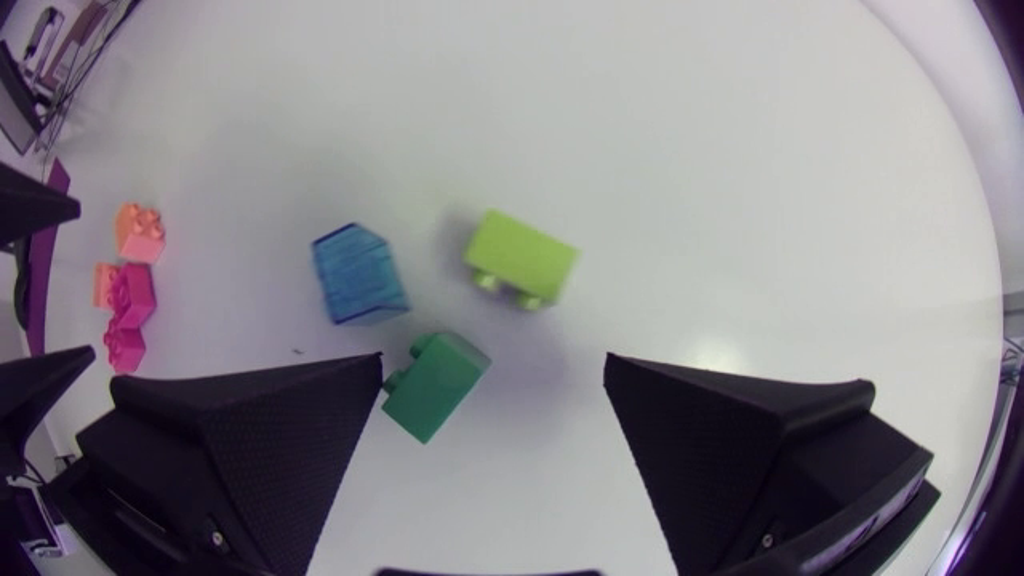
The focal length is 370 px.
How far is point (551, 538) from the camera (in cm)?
12.4
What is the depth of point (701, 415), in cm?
6.4
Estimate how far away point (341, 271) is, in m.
0.114
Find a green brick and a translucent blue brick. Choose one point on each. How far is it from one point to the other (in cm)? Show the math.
Green brick: pixel (428, 386), depth ≈ 10.7 cm
Translucent blue brick: pixel (364, 295), depth ≈ 11.3 cm
Gap across the image ≈ 3.5 cm
Depth gap = 11.3 - 10.7 = 0.6 cm
Straight-line distance = sqrt(gap across the image^2 + depth gap^2) = sqrt(3.5^2 + 0.6^2) = 3.6 cm
